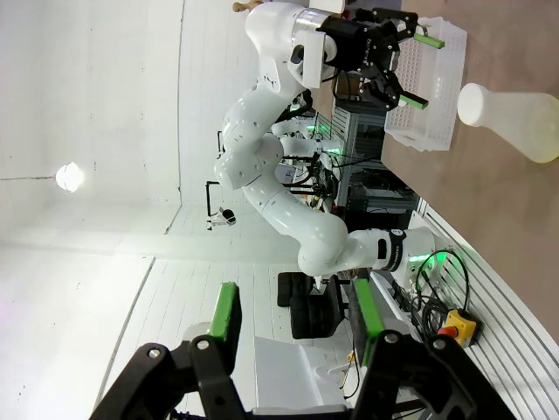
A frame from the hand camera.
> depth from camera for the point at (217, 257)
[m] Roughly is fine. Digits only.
3.5
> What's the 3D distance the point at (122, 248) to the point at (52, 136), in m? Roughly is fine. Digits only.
2.0
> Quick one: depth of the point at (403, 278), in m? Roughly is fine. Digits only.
0.9
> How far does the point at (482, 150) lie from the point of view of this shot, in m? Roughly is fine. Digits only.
0.5
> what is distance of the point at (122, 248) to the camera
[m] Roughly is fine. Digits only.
3.3
